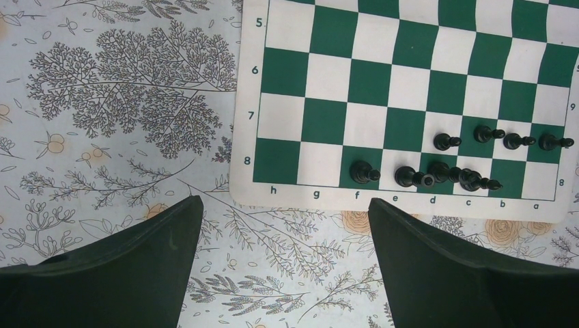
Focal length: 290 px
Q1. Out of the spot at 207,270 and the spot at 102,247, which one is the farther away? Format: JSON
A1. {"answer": "spot at 207,270"}

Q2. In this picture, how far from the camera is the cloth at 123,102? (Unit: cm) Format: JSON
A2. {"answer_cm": 22.9}

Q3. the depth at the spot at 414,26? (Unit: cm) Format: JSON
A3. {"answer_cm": 25.3}

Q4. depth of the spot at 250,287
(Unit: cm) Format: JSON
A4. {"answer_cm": 25.4}

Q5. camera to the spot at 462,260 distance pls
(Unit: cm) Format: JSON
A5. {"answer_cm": 7.3}

